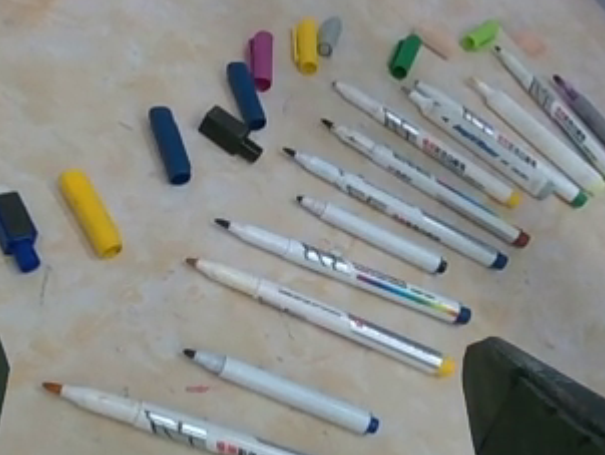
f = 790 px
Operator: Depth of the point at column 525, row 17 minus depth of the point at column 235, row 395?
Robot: ~13.3 inches
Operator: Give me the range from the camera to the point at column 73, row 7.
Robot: ~16.4 inches
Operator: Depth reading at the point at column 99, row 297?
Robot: ~12.4 inches
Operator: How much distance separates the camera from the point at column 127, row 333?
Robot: ~12.2 inches
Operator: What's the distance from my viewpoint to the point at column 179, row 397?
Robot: ~11.9 inches
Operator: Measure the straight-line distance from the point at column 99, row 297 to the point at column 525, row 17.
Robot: ~18.6 inches
